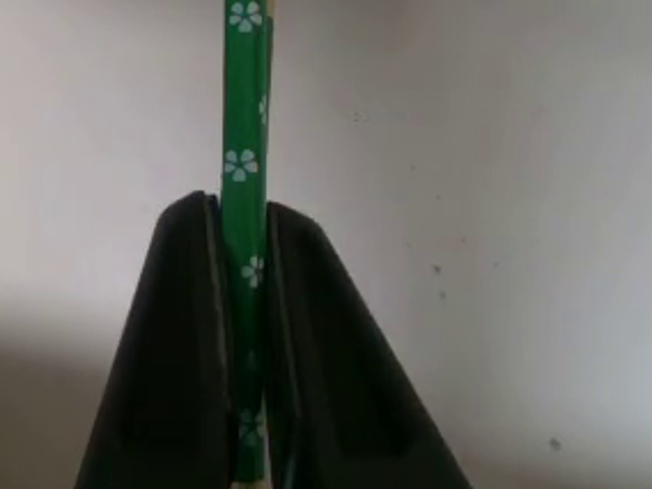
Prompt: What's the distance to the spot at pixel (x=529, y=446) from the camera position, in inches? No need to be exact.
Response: approximately 10 inches

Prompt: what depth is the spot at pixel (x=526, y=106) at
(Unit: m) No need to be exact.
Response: approximately 0.22 metres

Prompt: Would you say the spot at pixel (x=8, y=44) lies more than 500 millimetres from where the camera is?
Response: no

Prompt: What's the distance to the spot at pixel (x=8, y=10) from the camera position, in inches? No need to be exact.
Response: approximately 8 inches

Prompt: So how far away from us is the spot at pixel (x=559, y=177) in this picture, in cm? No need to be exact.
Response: approximately 23 centimetres

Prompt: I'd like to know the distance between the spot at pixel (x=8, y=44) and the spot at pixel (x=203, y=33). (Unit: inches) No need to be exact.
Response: approximately 2 inches

